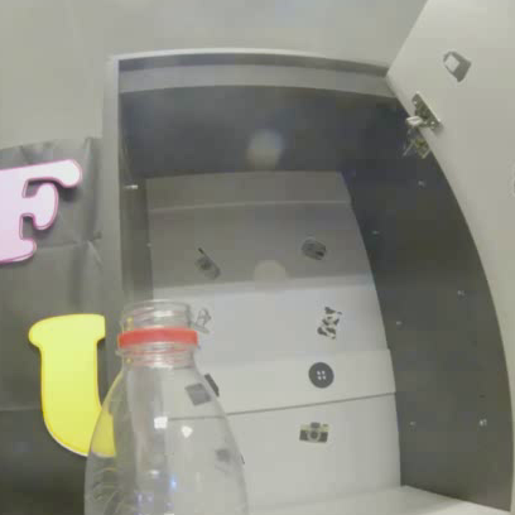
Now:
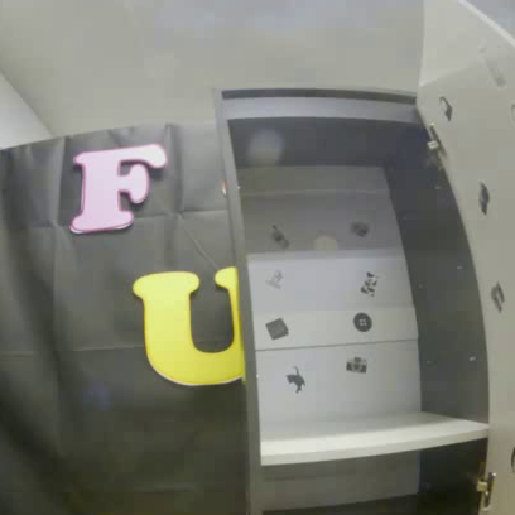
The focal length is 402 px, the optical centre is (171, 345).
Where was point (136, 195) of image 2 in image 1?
[42, 219]
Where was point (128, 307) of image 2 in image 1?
[22, 358]
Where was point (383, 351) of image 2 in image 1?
[348, 412]
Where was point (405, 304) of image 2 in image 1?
[378, 348]
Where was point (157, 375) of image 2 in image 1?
[55, 443]
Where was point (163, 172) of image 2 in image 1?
[76, 192]
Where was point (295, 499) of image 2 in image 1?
out of view
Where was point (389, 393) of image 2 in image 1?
[357, 468]
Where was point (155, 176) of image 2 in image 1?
[66, 197]
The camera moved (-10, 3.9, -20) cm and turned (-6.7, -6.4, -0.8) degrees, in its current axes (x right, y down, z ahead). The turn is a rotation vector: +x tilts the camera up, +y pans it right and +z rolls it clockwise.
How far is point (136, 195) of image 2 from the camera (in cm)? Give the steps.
In image 1: (42, 219)
Lens distortion: too large to triangulate
Depth: about 102.8 cm
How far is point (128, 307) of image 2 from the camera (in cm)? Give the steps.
In image 1: (22, 358)
Lens distortion: too large to triangulate
Depth: about 94.8 cm
